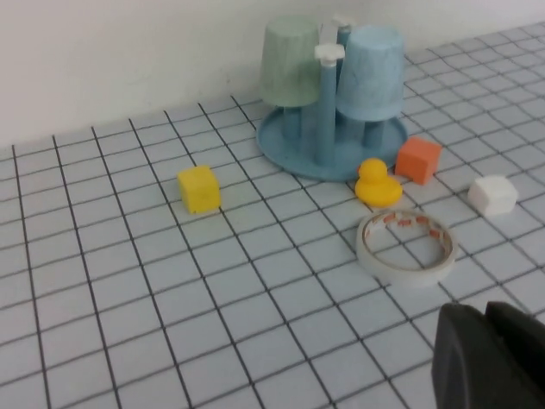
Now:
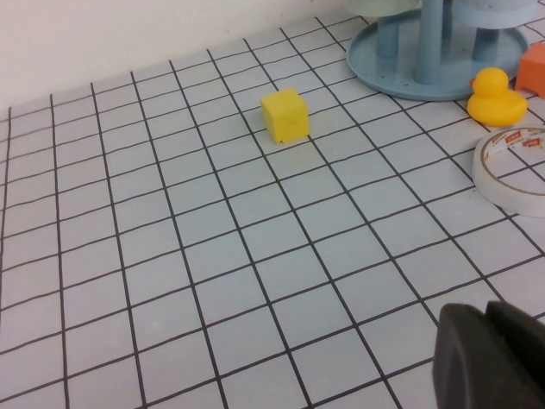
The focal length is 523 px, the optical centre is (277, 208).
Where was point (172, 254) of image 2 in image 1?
[86, 318]
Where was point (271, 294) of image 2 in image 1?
[178, 357]
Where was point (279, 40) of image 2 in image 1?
[197, 115]
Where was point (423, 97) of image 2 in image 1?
[320, 177]
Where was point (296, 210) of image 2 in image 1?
[205, 277]
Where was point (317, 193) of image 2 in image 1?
[225, 262]
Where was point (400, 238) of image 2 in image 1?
[294, 304]
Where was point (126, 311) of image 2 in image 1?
[41, 373]
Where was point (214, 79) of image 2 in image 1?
[134, 148]
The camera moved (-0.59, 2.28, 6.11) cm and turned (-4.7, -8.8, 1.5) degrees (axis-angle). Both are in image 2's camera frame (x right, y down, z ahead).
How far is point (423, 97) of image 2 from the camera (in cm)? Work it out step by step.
Match in image 1: (320, 177)
Lens distortion: small
Without the rotation = (320, 177) rotated by (4.7, 8.8, -1.5) degrees = (402, 130)
Shift in y = 130 - 97 = 33 px
Pixels from centre = 130 - 208 = -78 px
Depth = (focal length * move down - pixels from centre * move ahead) / shift = (523 * 2.28 - (-78) * 6.11) / 33 = (1192.44 - (-476.58)) / 33 = 1669.02 / 33 = 50.6 cm
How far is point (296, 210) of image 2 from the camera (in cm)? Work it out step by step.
Match in image 1: (205, 277)
Lens distortion: small
Without the rotation = (205, 277) rotated by (4.7, 8.8, -1.5) degrees = (287, 234)
Shift in y = 234 - 210 = 24 px
Pixels from centre = 234 - 208 = 26 px
Depth = (focal length * move down - pixels from centre * move ahead) / shift = (523 * 2.28 - 26 * 6.11) / 24 = (1192.44 - 158.86) / 24 = 1033.58 / 24 = 43.1 cm
